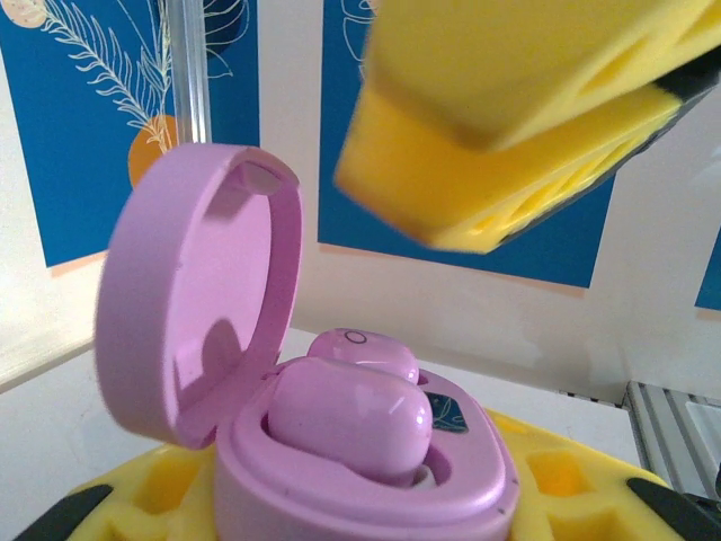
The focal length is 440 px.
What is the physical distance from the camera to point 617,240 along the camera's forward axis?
1.877 ft

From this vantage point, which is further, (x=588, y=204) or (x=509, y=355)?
(x=509, y=355)

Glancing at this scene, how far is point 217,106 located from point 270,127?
0.349ft

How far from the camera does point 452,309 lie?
68.8 cm

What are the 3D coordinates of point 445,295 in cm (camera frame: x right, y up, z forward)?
(13.0, -4.0, 68.5)

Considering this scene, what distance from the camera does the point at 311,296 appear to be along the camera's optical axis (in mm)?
781

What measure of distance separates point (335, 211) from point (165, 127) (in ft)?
1.01

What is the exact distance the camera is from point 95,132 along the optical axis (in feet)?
1.98

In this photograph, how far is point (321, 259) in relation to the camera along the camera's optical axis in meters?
0.75

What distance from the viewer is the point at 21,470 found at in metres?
0.42

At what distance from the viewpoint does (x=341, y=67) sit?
643mm

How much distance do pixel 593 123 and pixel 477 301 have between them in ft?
2.06

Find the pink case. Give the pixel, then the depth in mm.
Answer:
[361, 496], 44 mm

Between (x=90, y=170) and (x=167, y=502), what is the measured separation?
26.22 inches

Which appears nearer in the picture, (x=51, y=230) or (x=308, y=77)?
(x=51, y=230)

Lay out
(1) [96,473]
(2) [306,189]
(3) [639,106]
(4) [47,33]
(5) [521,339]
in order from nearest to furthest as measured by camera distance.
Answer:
(3) [639,106] < (1) [96,473] < (4) [47,33] < (5) [521,339] < (2) [306,189]

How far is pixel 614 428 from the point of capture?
51.7 centimetres

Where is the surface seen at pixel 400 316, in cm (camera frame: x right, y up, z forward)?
(6.4, -7.5, 72.5)
